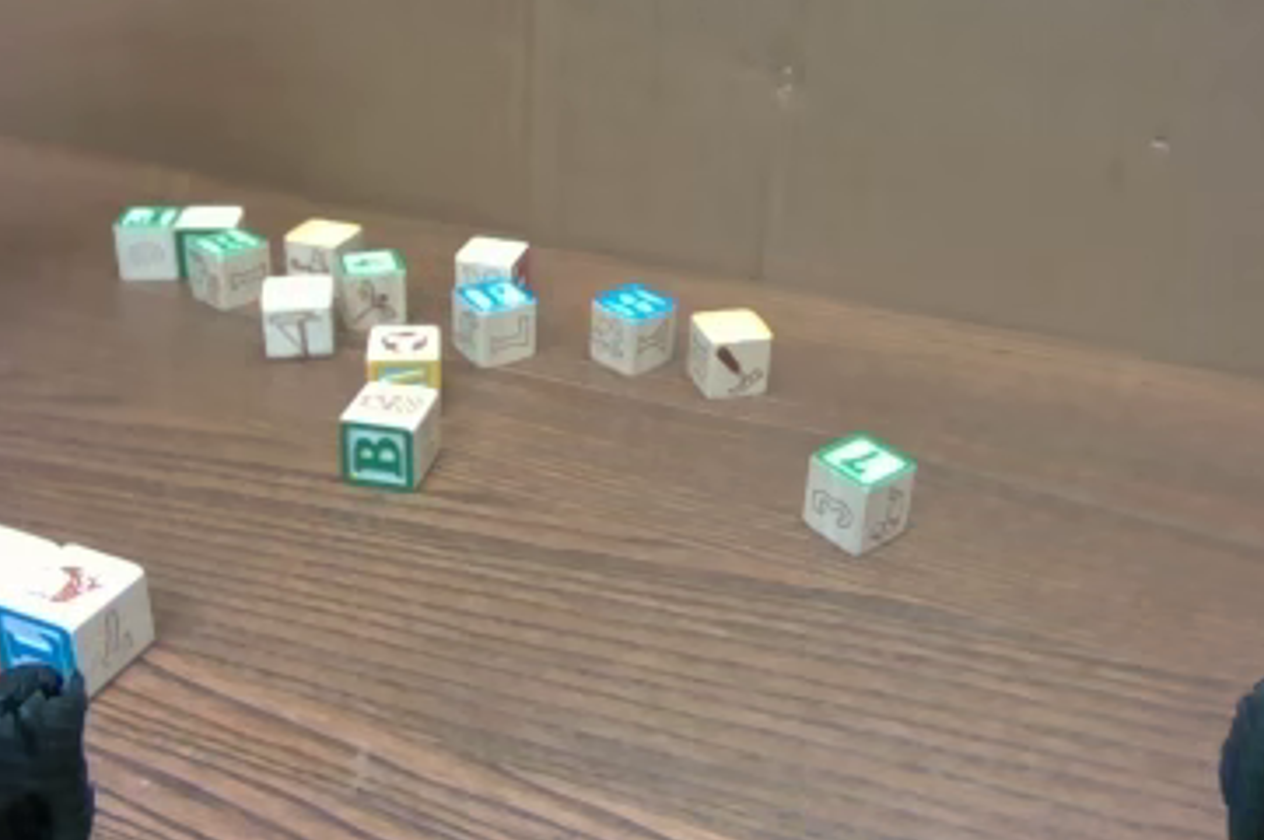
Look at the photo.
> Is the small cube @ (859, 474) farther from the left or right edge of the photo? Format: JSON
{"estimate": "left"}
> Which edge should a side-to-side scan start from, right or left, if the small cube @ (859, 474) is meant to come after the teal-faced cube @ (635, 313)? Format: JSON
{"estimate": "left"}
